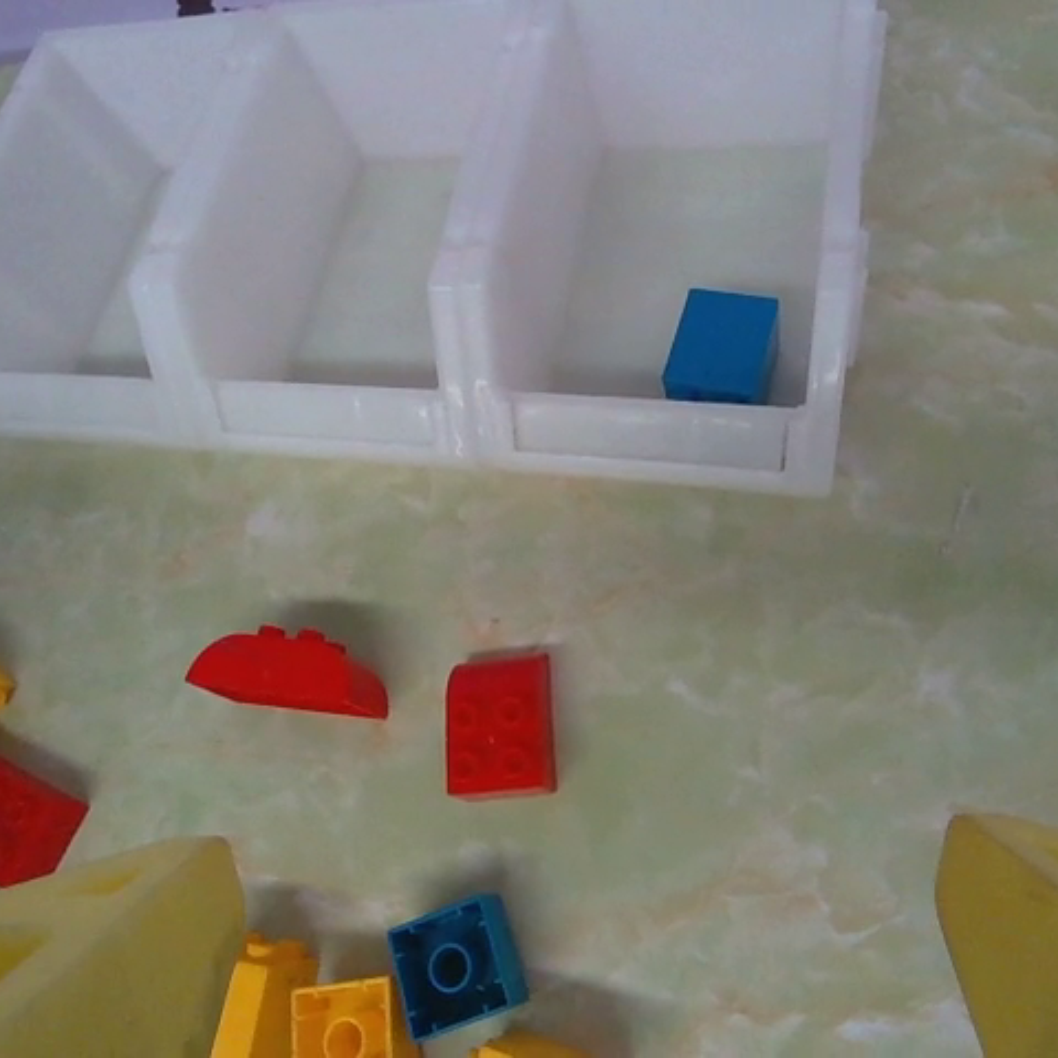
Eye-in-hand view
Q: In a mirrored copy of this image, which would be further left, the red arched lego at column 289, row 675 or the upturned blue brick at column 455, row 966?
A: the upturned blue brick
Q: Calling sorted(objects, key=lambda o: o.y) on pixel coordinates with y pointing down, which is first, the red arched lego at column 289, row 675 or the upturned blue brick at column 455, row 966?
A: the red arched lego
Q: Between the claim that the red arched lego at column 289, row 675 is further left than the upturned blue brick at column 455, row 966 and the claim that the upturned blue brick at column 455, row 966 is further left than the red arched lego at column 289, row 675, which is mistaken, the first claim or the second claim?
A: the second claim
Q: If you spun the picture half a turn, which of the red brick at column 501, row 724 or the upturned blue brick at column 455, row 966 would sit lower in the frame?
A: the red brick
